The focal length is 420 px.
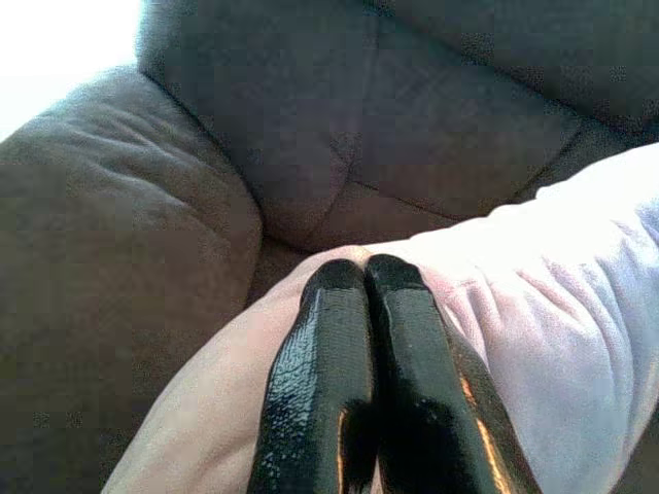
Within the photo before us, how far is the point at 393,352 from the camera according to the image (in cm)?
6.2

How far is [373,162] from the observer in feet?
1.750

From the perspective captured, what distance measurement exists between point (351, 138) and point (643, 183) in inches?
13.44

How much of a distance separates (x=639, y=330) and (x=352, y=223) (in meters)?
0.434

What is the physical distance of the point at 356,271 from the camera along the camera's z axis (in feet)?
0.283

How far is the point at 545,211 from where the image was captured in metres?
0.228

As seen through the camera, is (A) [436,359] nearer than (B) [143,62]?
Yes

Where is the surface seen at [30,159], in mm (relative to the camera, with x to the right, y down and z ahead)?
(-272, -78, 376)

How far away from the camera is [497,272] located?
0.156m

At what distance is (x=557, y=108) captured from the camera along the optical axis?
0.551 m

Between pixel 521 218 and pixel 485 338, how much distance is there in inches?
4.77

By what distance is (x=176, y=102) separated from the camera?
49.8cm

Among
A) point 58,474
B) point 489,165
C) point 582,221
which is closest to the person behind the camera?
point 582,221

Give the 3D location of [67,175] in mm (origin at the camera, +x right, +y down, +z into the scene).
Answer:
(-237, -62, 374)

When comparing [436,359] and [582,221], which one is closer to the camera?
[436,359]

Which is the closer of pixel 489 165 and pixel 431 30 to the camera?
pixel 431 30

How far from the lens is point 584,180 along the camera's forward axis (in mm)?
252

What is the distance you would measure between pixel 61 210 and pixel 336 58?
1.051 feet

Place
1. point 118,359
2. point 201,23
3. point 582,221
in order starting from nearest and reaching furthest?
point 582,221
point 118,359
point 201,23

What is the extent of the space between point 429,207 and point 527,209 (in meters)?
0.347

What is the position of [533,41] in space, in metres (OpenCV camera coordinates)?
(0.236, -0.236, 0.479)

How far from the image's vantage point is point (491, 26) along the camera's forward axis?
46.8 cm

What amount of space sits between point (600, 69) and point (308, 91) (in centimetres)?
35.8
